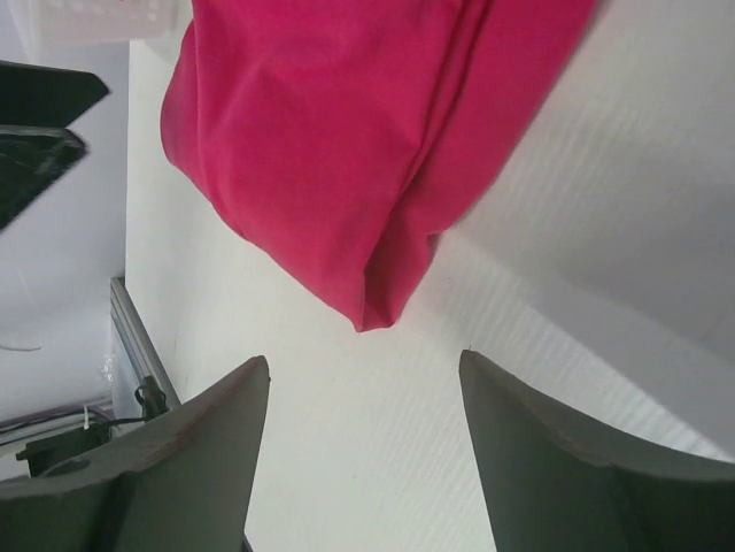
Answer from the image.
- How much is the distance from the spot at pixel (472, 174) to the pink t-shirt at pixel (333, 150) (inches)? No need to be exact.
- 2 in
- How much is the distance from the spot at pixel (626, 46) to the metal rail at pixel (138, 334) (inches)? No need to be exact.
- 24 in
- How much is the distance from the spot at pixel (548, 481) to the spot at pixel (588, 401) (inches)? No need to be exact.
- 4 in
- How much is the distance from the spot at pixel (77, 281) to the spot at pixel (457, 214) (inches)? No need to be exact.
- 28 in
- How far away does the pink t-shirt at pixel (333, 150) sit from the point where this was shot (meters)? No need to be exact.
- 0.18 m
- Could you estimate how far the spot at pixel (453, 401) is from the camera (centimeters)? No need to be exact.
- 21 cm
